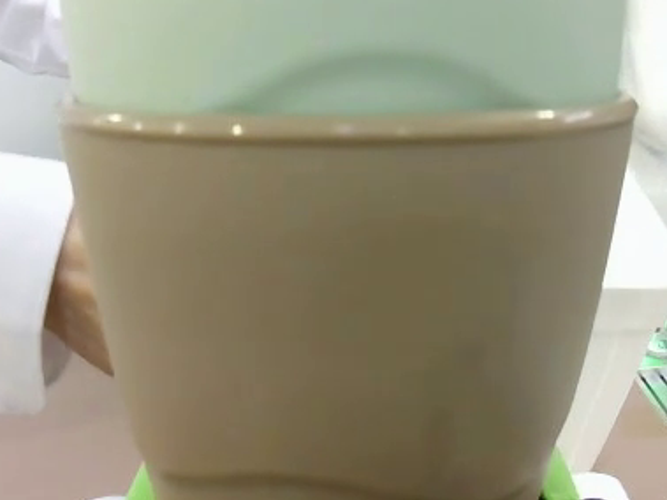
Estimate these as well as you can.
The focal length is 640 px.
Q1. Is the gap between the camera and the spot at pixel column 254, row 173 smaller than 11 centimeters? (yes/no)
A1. Yes.

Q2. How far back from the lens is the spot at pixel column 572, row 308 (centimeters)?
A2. 7.1

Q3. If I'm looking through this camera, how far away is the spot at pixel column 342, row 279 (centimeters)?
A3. 6.0

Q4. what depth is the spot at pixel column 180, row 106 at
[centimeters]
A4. 5.9

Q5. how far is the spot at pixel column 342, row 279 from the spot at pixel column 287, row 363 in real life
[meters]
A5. 0.011

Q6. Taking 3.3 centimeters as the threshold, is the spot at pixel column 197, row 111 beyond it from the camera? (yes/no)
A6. Yes.

